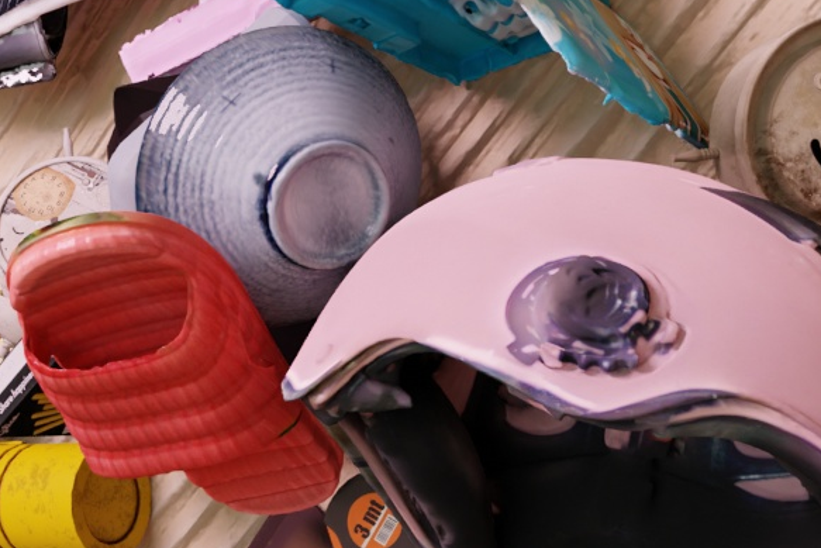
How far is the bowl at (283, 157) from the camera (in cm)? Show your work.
Endpoints: (366, 49), (210, 245)
Real size ~ 10.6 cm
Size in pixels = sqrt((366 - 210)**2 + (245 - 49)**2) = 251 px
Focal length ~ 1290 px
Depth = focal length * real size / size in pixels = 1290 * 10.6 / 251 = 54.5 cm
